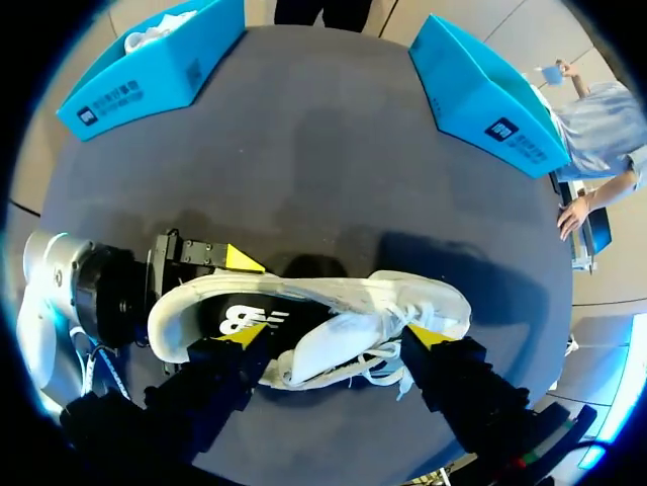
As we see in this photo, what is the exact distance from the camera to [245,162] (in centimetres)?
22.1

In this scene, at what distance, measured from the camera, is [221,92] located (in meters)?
0.227

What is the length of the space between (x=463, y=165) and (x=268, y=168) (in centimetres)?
30.2

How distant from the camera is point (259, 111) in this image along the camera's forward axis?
0.234 meters

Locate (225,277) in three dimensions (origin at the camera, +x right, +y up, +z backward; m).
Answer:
(-0.075, -0.019, -0.128)

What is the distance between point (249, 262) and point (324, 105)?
0.781ft

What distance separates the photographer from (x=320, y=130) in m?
0.247

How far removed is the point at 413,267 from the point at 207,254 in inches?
8.75

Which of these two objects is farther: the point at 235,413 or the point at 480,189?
the point at 480,189

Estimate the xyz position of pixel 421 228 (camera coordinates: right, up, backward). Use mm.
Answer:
(105, 26, -254)

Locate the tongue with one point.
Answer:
(338, 334)

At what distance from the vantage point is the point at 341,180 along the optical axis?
0.242 m

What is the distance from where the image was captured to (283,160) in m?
0.231

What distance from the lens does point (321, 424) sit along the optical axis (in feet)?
0.637

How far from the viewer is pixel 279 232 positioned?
0.219 m

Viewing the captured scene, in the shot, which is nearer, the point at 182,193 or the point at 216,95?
the point at 182,193

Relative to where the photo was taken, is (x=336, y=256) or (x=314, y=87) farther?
(x=314, y=87)

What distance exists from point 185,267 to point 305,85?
300 mm
